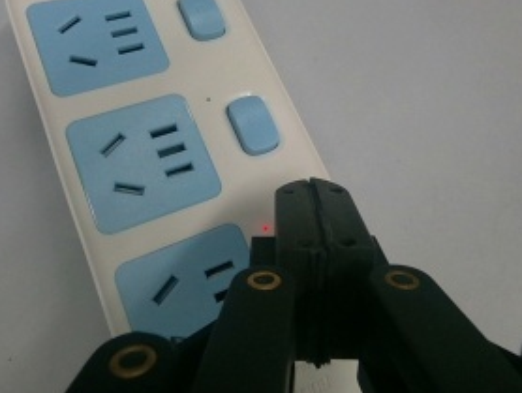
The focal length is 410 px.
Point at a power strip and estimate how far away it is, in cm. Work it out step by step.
Pixel: (181, 143)
Edge pixels: (59, 169), (285, 94)
Apparent size = √((285 − 59)² + (169 − 94)²) = 238 px
True size ≈ 7.0 cm
Distance = focal length × true size ÷ apparent size = 410 × 7.0 ÷ 238 = 12.1 cm
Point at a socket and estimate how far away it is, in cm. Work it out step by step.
Pixel: (94, 32)
Edge pixels: (40, 52), (153, 24)
Apparent size = √((153 − 40)² + (52 − 24)²) = 116 px
True size ≈ 3.4 cm
Distance = focal length × true size ÷ apparent size = 410 × 3.4 ÷ 116 = 12.0 cm
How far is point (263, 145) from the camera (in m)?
0.12
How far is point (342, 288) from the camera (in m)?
0.08
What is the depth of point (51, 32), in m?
0.12
